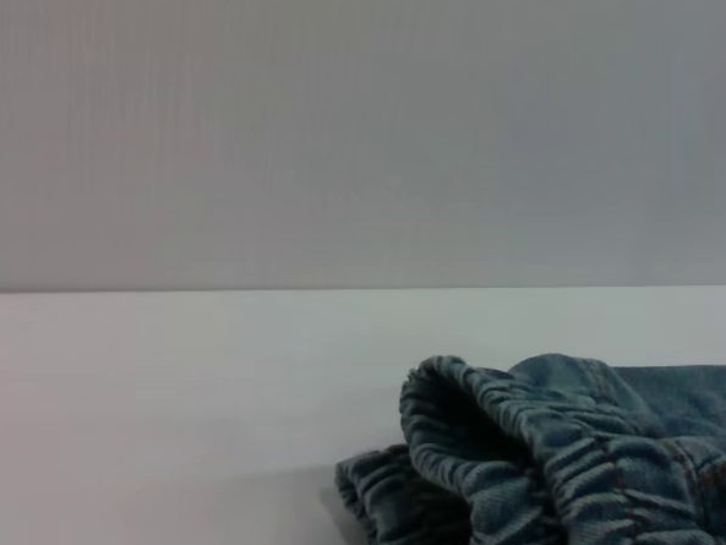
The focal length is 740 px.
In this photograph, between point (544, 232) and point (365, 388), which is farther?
point (544, 232)

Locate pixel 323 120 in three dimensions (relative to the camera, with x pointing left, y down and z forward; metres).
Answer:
(0.018, -0.068, 0.335)

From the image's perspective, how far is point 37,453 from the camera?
0.257 metres

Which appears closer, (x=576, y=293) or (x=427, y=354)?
(x=427, y=354)

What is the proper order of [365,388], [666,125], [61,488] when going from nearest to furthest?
1. [61,488]
2. [365,388]
3. [666,125]

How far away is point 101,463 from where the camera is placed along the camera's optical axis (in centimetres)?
25.9

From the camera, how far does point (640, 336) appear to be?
1.388ft

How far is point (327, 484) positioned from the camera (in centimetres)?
27.7

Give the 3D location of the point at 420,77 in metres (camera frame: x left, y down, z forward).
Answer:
(-0.026, -0.089, 0.340)

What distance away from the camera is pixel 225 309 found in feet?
1.170

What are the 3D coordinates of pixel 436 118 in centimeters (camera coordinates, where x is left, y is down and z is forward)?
(-3.5, -7.3, 35.4)

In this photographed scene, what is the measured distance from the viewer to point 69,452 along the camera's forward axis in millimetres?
260

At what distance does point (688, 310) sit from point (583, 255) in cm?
8.2

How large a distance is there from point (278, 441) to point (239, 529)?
4.5 cm

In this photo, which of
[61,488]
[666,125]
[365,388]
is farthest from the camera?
[666,125]

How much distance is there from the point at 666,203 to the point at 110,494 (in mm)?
345

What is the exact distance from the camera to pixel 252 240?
1.171 feet

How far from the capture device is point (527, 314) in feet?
1.367

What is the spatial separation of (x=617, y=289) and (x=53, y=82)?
34.1 centimetres

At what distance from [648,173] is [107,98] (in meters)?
0.290

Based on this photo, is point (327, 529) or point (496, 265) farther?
point (496, 265)

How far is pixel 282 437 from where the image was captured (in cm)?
29.2
